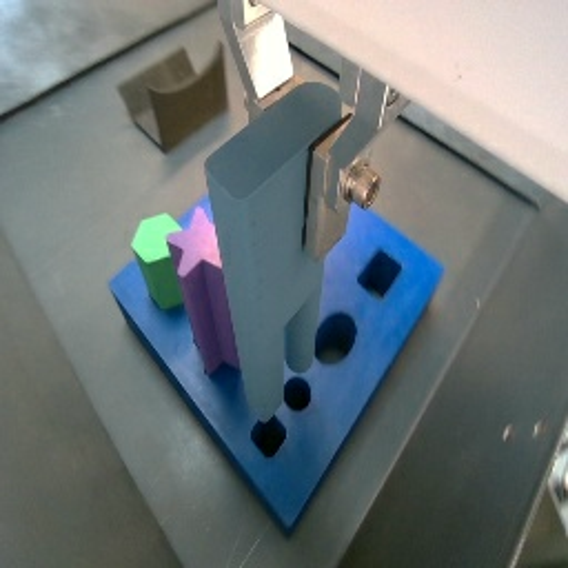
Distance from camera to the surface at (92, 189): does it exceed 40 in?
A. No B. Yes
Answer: A
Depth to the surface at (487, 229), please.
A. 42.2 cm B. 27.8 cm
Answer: A
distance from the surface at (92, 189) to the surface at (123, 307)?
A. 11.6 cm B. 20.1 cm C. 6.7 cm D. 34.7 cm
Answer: B
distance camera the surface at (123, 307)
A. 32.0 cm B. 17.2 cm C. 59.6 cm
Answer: A
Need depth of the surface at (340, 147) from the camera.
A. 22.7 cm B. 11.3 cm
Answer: B
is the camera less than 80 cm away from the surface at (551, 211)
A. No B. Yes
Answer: B
